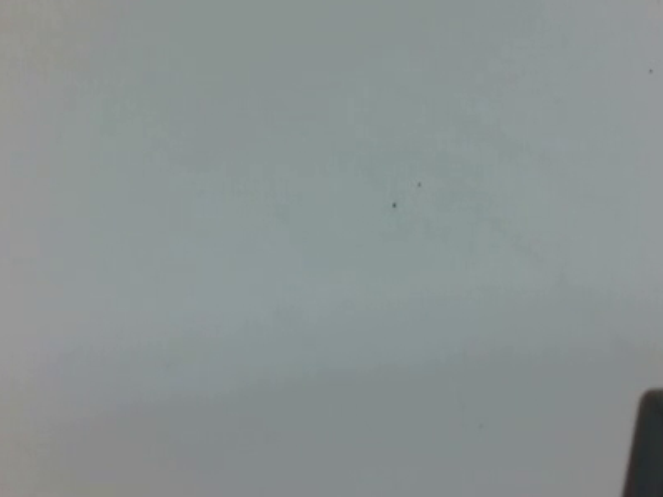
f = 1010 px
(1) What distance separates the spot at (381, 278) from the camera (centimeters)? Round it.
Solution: 32 centimetres
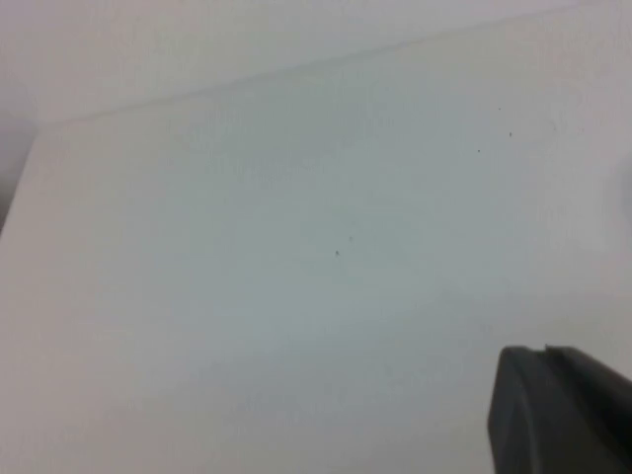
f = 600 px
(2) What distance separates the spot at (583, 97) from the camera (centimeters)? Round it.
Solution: 41 centimetres
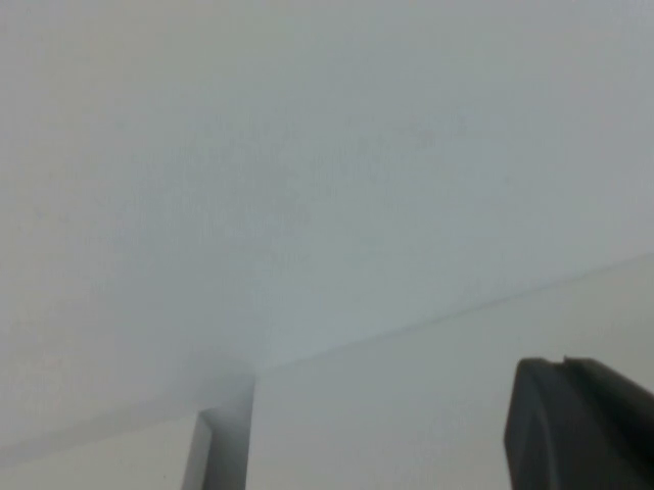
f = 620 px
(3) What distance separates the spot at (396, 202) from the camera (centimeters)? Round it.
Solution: 53 centimetres
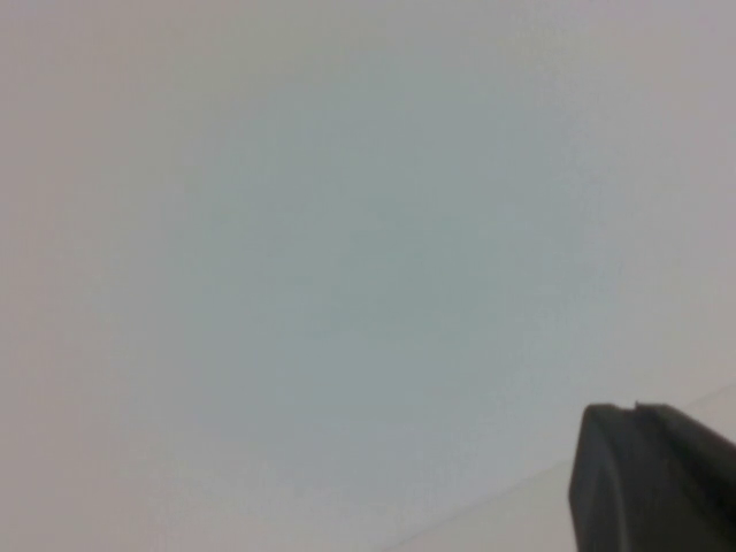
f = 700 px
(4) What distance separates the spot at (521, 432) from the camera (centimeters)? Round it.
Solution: 59 centimetres
